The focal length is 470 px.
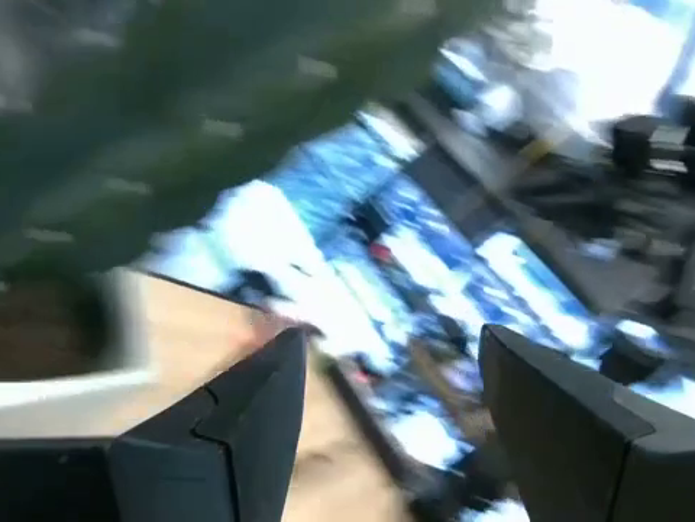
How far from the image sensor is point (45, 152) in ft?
0.439

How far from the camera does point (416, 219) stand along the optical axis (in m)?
4.454

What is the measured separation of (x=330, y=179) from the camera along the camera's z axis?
192.59 inches

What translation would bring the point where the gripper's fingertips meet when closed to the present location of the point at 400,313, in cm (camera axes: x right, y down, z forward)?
(47.4, 46.6, 420.7)

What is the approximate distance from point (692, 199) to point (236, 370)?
0.543 m

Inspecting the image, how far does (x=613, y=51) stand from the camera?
9.601 ft

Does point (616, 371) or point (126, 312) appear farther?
point (616, 371)

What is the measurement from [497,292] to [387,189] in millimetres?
1454

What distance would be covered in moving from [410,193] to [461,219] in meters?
0.563

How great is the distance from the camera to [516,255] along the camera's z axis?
4.057 meters

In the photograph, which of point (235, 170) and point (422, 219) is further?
point (422, 219)

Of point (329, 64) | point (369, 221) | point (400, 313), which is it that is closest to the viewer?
point (329, 64)

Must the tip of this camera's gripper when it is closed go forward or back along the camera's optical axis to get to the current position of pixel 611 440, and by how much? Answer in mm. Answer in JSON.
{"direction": "back", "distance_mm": 50}

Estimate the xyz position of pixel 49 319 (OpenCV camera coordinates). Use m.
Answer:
(-0.111, 0.022, 0.174)

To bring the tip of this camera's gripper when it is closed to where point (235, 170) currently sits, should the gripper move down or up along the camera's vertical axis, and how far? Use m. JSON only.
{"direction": "up", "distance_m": 0.051}

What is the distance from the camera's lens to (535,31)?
327.8 cm

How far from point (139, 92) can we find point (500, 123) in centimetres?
442.2

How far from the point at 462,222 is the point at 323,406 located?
153.71 inches

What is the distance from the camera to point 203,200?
162mm

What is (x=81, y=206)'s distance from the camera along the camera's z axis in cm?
13.0

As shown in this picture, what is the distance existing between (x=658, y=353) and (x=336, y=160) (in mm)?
4469

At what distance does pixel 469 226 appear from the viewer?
4.263 metres

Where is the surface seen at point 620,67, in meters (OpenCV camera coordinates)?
(1.725, -1.222, 2.944)

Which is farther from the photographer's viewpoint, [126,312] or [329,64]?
[126,312]

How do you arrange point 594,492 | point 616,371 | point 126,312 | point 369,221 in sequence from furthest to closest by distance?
point 369,221 > point 616,371 > point 126,312 > point 594,492

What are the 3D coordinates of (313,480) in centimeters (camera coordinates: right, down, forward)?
(-3.9, 25.1, 53.3)

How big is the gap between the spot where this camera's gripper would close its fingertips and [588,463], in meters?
0.051
